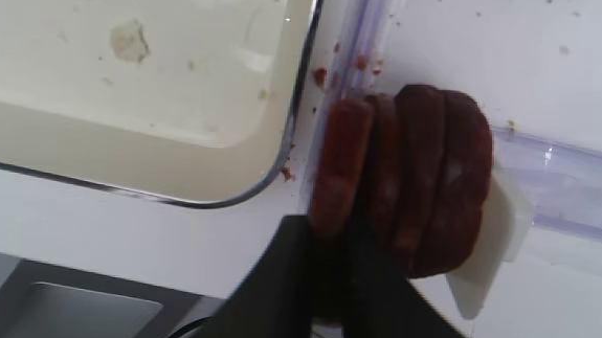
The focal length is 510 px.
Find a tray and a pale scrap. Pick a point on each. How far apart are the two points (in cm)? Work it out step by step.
Tray: at (147, 99), depth ≈ 18.0 cm
Pale scrap: at (129, 42), depth ≈ 17.1 cm
Difference in the image plane ≈ 1.9 cm
Depth difference = 18.0 − 17.1 = 0.9 cm
Distance = √(difference in the image plane² + depth difference²) = √(1.9² + 0.9²) = 2.1 cm
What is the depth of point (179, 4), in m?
0.166
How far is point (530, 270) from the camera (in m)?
0.208
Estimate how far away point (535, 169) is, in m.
0.189
